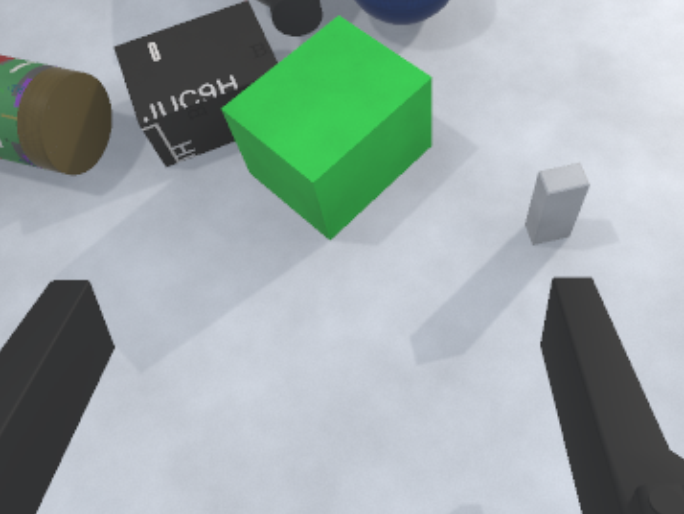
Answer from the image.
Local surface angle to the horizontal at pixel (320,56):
0 deg
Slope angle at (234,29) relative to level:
0 deg
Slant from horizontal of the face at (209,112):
90 deg
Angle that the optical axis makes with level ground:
62 deg
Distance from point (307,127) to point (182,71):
9 centimeters
